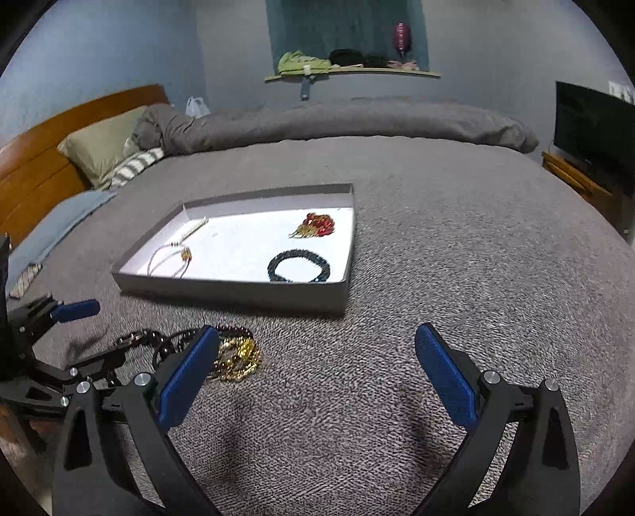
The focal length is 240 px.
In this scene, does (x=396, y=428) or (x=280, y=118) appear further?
(x=280, y=118)

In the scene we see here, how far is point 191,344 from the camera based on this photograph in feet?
0.29

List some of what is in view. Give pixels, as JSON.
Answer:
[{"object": "gold bangles", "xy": [238, 355]}, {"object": "black bracelet", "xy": [299, 265]}, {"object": "white beaded strand", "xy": [195, 228]}]

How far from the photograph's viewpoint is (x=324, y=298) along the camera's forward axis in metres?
0.18

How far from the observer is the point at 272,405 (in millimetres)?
135

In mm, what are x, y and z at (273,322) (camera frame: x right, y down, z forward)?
(-33, 50, 192)

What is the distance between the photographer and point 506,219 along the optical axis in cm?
26.9

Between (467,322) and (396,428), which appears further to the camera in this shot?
(467,322)

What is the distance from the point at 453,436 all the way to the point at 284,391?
112mm

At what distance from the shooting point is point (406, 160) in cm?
49.3

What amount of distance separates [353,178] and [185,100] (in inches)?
84.20

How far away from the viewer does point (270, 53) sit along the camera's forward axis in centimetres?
164.6

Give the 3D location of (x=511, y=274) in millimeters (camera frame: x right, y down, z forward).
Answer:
(197, 15, 186)

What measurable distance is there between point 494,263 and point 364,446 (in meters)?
0.21

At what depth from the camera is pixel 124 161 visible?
865 millimetres

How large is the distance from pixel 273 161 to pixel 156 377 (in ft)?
2.00

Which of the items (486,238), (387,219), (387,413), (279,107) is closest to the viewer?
(387,413)

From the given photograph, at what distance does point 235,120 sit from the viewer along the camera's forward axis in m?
0.84
